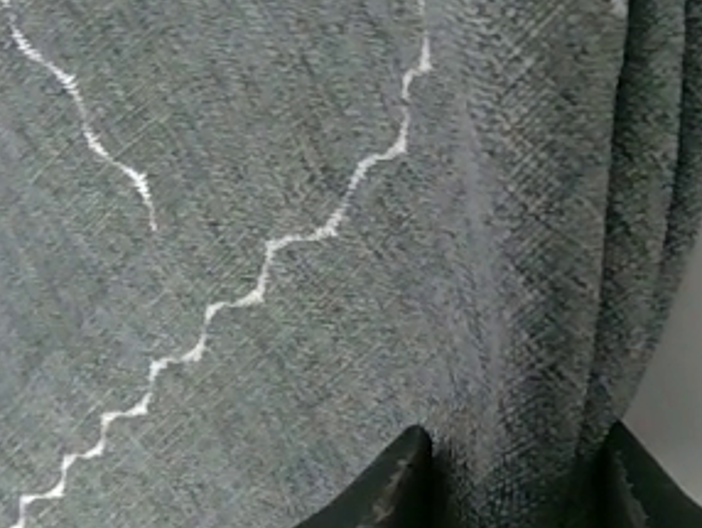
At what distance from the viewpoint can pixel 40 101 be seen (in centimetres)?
20.2

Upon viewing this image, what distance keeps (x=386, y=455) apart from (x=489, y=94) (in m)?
0.051

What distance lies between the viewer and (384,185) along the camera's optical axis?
0.499ft

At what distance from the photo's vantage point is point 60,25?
0.197m

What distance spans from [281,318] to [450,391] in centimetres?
3.7

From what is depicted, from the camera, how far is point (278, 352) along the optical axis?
17.2 centimetres

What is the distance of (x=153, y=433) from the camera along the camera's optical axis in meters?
0.202

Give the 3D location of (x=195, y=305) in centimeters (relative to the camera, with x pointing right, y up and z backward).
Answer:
(-2.8, -0.8, -18.5)

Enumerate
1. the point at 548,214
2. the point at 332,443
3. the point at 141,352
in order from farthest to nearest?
the point at 141,352 → the point at 332,443 → the point at 548,214

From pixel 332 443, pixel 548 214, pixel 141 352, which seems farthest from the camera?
pixel 141 352

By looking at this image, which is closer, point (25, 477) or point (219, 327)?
point (219, 327)

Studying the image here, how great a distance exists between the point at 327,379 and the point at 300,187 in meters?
0.033

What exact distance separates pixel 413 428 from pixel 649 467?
0.037 metres

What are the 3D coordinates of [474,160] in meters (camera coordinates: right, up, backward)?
(0.015, 0.012, -0.115)

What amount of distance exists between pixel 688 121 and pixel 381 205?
0.051 m

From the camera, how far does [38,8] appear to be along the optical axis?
19.9cm

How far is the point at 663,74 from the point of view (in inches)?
4.42

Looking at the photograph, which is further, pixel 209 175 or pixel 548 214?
pixel 209 175

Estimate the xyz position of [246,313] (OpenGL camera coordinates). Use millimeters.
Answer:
(-18, -9, -175)

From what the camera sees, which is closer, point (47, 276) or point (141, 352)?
point (141, 352)

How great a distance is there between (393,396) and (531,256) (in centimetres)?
5.4

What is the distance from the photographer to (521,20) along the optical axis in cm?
10.4

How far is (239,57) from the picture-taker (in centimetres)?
17.7
